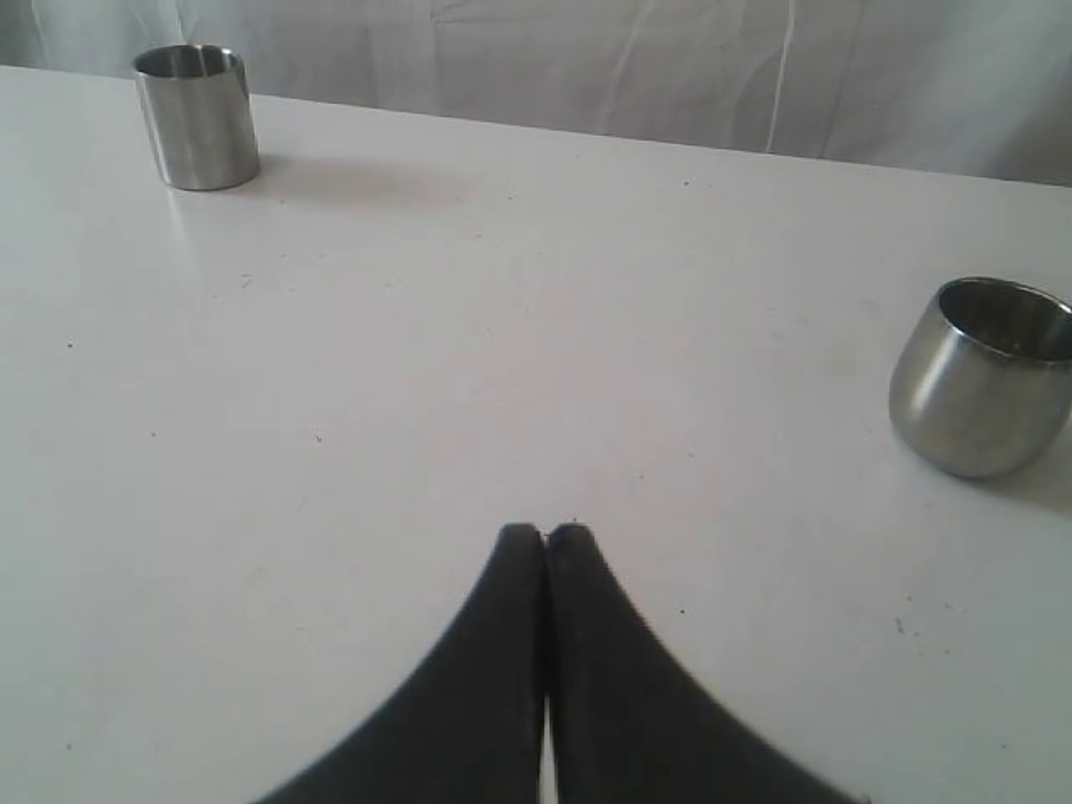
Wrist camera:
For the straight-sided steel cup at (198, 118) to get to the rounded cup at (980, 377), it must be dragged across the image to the right.
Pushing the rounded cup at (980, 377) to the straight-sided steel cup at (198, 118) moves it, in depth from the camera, farther
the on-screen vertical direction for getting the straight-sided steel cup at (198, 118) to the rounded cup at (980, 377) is down
